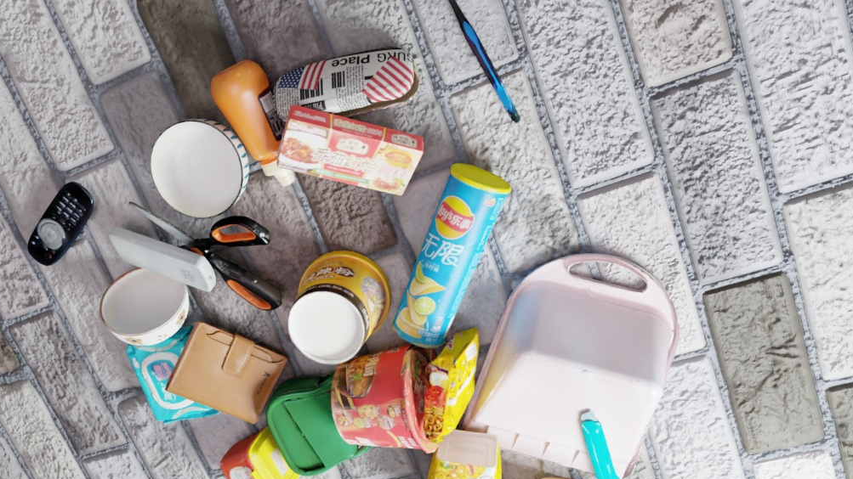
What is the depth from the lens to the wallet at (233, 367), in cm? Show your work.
Opposite edges: (180, 354), (271, 393)
Physical span across the line of sight: about 13.1 cm
Span in the image = sqrt((271 - 180)^2 + (393 - 354)^2) = 99 px
Focal length: about 780 px
Depth = focal length * physical span / span in the image = 780 * 13.1 / 99 = 103.2 cm
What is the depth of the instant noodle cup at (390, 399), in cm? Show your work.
Opposite edges: (402, 345), (402, 448)
Physical span across the line of sight: about 12.8 cm
Span in the image = 448 - 345 = 103 px
Depth = focal length * physical span / span in the image = 780 * 12.8 / 103 = 96.9 cm
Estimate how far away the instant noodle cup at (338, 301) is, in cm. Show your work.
Opposite edges: (340, 250), (340, 364)
Physical span across the line of sight: about 13.8 cm
Span in the image = 364 - 250 = 114 px
Depth = focal length * physical span / span in the image = 780 * 13.8 / 114 = 94.4 cm
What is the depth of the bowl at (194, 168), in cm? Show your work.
Opposite edges: (150, 166), (250, 166)
Physical span across the line of sight: about 12.1 cm
Span in the image = 250 - 150 = 100 px
Depth = focal length * physical span / span in the image = 780 * 12.1 / 100 = 94.4 cm
